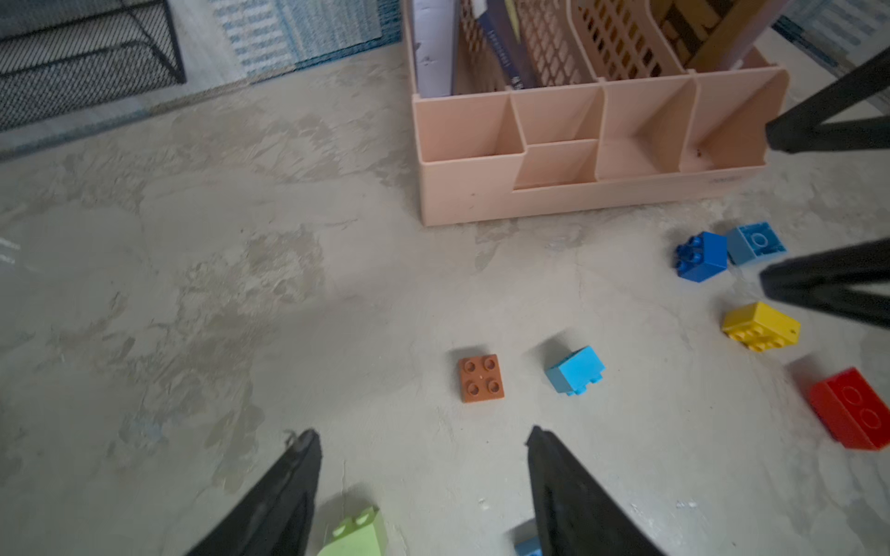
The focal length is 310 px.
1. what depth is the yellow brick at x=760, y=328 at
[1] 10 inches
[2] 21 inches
1
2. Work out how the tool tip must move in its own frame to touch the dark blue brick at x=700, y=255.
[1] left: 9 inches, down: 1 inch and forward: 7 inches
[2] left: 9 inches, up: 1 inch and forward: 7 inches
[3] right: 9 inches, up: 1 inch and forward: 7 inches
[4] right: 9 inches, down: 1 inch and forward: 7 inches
4
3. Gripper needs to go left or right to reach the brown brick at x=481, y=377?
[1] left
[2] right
2
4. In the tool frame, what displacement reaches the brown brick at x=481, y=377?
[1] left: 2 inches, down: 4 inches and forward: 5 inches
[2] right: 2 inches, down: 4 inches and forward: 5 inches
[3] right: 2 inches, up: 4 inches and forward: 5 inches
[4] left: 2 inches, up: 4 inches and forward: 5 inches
2
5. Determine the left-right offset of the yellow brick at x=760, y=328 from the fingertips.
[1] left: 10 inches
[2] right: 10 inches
2
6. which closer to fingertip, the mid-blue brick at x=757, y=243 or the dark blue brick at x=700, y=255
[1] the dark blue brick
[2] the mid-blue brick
1
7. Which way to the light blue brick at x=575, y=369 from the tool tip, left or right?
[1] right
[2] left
1
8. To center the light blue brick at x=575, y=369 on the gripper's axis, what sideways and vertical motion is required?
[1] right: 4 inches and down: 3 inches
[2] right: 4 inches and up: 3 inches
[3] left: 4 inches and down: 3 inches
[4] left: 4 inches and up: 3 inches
1
